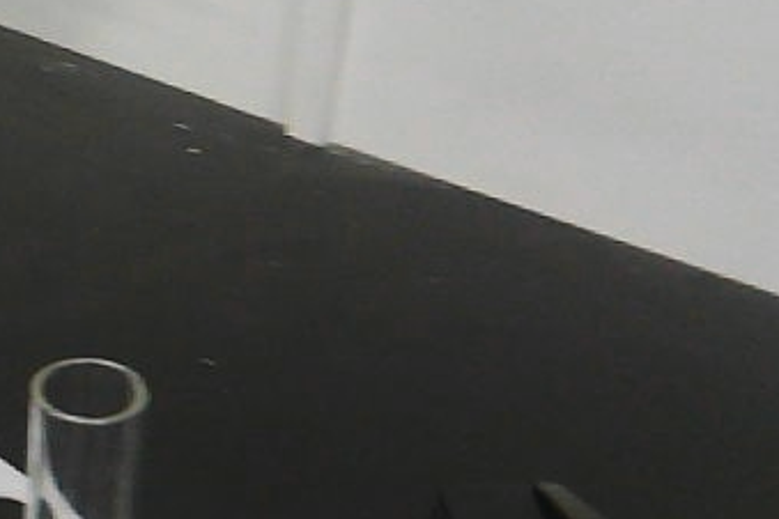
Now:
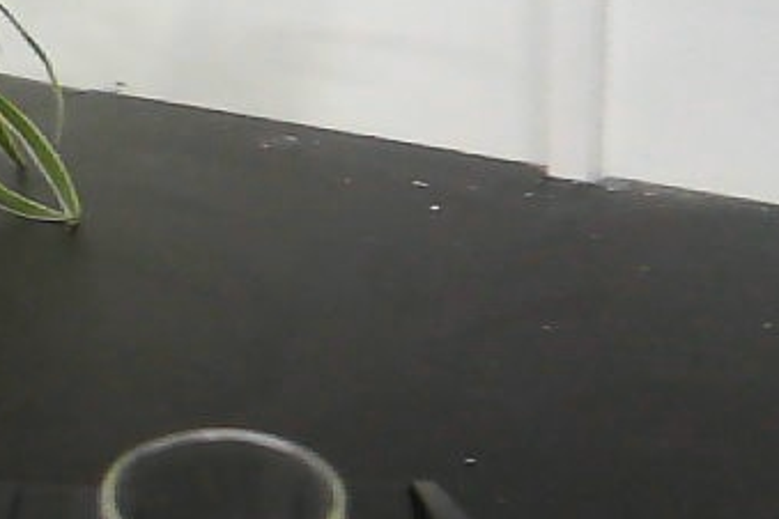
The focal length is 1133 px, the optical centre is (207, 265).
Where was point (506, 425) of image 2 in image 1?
[237, 335]
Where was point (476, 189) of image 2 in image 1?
[228, 138]
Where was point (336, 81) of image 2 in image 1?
[116, 21]
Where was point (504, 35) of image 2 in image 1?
[266, 10]
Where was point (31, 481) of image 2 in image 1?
out of view
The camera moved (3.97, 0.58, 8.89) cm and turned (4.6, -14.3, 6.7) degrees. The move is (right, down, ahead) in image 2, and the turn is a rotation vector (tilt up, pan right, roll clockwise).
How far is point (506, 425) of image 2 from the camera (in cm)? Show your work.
Same point in image 1: (237, 335)
Lens distortion: small
Without the rotation = (237, 335) rotated by (-4.6, 14.3, -6.7) degrees = (543, 411)
Shift in x = 543 - 506 = 37 px
Pixels from centre = 543 - 207 = 336 px
Depth = (focal length * move right - pixels from centre * move ahead) / shift = (1133 * 3.97 - 336 * 8.89) / 37 = (4498.01 - 2987.04) / 37 = 1510.97 / 37 = 40.8 cm
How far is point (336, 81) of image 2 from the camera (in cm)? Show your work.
Same point in image 1: (116, 21)
Lens distortion: small
Without the rotation = (116, 21) rotated by (-4.6, 14.3, -6.7) degrees = (377, 109)
Shift in x = 377 - 336 = 41 px
Pixels from centre = 377 - 207 = 170 px
Depth = (focal length * move right - pixels from centre * move ahead) / shift = (1133 * 3.97 - 170 * 8.89) / 41 = (4498.01 - 1511.3) / 41 = 2986.71 / 41 = 72.8 cm
